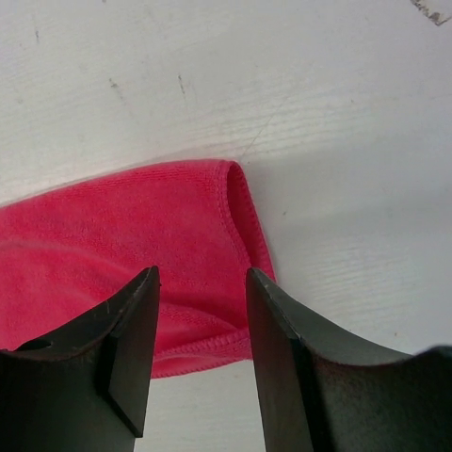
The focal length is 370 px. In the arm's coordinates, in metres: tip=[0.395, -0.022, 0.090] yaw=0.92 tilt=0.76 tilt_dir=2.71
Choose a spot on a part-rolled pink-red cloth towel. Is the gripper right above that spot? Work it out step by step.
Part-rolled pink-red cloth towel: at (2, 275)
Going straight down, the gripper lands at: (226, 247)
Gap right in the picture ≈ -0.159 m
Gap up in the picture ≈ -0.028 m
Picture right, in the arm's axes = (cos(yaw), sin(yaw)) = (cos(0.92), sin(0.92)) = (0.606, 0.796)
Picture up, in the arm's axes = (-sin(yaw), cos(yaw)) = (-0.796, 0.606)
Move = gap right × picture right + gap up × picture up = -0.159 × (0.606, 0.796) + (-0.028) × (-0.796, 0.606) = (-0.074, -0.144) m
Target = tip + move = (0.395, -0.022) + (-0.074, -0.144) = (0.321, -0.166) m
Length of the move = √((-0.074)² + (-0.144)²) = 0.162 m
Lined up (within 0.02 m)? 0.162 ≥ 0.02, so no
